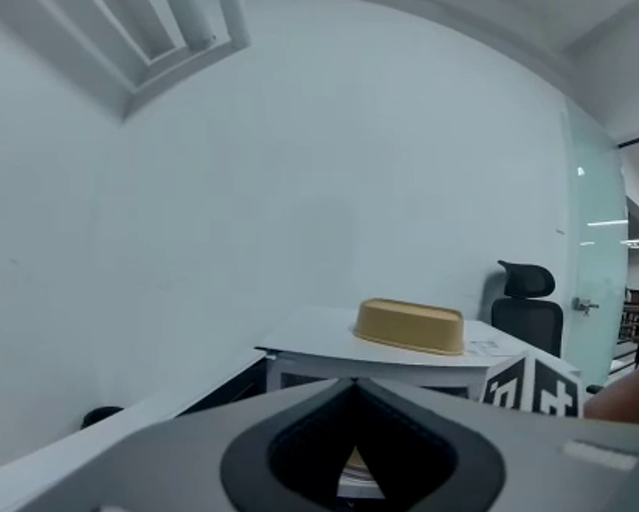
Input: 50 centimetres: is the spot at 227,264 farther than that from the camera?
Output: yes
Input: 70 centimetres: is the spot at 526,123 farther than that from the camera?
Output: yes
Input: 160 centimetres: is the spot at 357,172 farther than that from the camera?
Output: no
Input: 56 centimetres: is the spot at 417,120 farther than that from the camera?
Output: yes
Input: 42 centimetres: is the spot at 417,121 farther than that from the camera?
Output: yes
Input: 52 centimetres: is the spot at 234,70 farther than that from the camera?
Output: yes
